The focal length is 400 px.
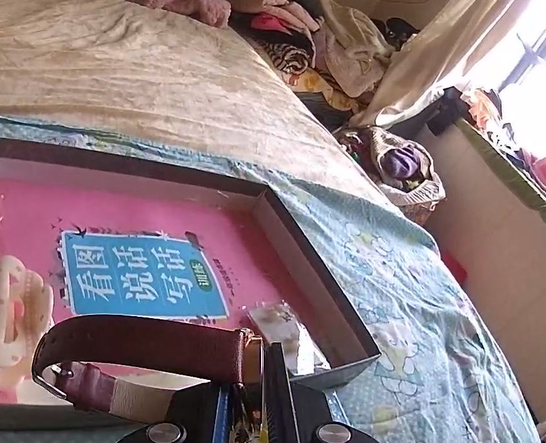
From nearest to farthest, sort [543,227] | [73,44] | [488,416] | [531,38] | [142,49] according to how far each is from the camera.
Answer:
[488,416], [73,44], [142,49], [543,227], [531,38]

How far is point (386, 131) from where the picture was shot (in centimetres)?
183.4

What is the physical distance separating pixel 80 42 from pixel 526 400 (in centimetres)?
192.9

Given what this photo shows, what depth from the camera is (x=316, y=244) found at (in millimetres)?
460

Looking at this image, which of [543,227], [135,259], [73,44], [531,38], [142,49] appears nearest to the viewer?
[135,259]

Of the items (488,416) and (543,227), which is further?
(543,227)

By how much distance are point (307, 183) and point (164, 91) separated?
282 millimetres

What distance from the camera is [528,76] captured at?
6.777 feet

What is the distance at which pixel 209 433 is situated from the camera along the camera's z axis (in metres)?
0.071

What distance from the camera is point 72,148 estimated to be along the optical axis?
0.300 m

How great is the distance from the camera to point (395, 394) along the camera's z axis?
324 millimetres

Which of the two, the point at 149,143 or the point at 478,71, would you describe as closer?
the point at 149,143

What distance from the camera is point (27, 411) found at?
132 millimetres

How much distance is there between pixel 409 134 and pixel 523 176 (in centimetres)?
64.7

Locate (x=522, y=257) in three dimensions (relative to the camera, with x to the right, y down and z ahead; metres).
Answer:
(1.099, 0.127, 1.494)

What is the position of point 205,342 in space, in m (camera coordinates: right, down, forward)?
(-0.016, 0.029, 0.090)

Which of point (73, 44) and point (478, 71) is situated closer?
point (73, 44)

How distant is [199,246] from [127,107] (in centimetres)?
26.5

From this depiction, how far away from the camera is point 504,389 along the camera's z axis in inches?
18.11

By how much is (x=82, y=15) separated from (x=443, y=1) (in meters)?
1.912

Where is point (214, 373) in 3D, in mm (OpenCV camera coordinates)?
(-13, 35, 86)

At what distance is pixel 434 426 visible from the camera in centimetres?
31.3

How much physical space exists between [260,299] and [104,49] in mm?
557
